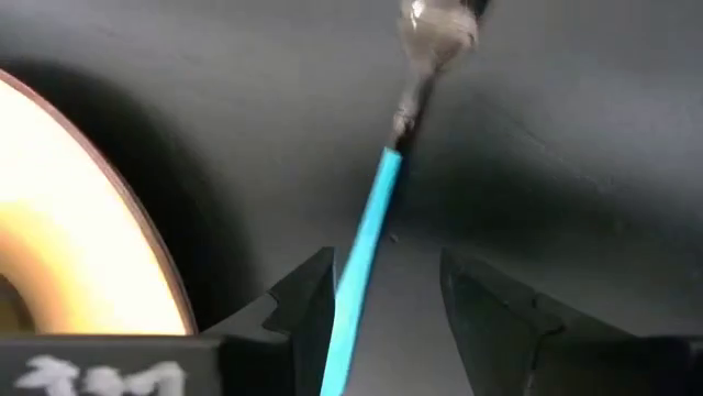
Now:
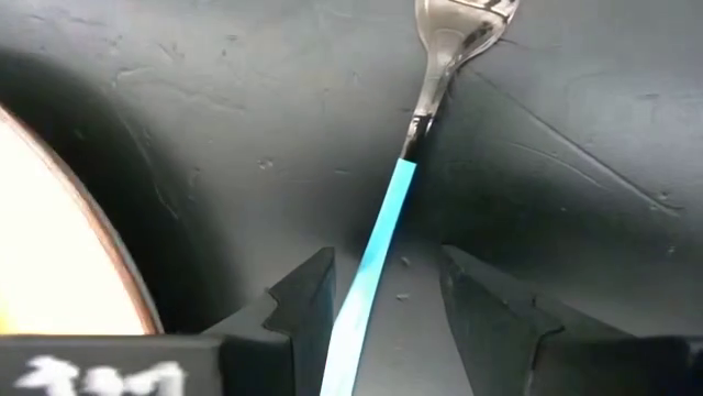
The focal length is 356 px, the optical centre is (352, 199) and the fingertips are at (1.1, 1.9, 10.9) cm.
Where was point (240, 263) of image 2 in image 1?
[255, 252]
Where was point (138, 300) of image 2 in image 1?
[178, 291]
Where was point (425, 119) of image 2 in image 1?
[409, 116]
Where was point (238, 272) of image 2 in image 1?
[255, 261]
